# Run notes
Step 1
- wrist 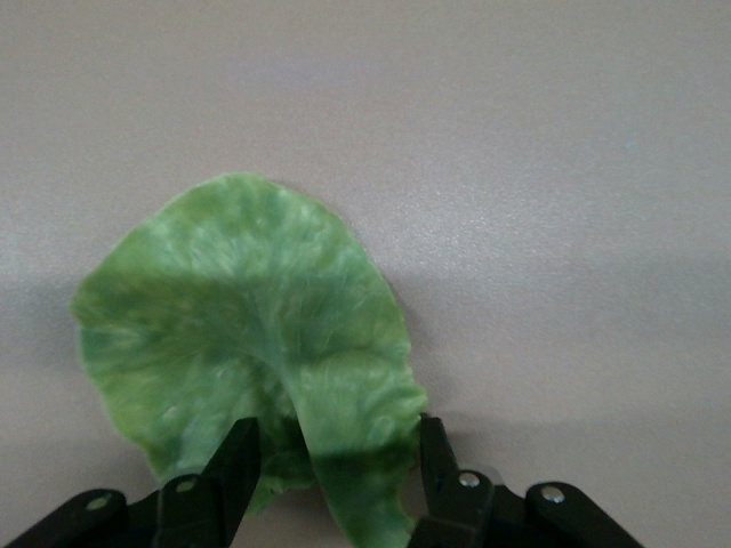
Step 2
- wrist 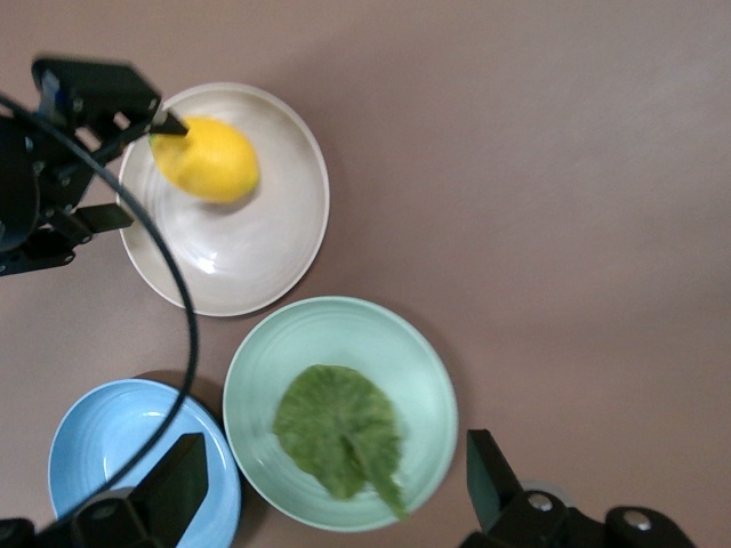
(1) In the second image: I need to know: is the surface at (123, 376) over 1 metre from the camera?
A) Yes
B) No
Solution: B
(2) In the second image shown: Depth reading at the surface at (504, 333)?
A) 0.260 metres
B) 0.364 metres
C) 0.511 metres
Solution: B
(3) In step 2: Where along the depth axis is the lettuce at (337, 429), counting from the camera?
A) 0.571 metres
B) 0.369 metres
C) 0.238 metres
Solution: B
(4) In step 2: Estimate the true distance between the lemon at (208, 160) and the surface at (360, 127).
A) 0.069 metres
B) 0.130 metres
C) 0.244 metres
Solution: B
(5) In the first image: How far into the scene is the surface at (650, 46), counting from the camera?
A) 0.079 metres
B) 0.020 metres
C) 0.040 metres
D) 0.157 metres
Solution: D
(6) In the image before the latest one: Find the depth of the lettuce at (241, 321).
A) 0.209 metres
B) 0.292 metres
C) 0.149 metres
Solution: C
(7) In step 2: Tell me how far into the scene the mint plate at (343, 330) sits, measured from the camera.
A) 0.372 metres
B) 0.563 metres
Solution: A
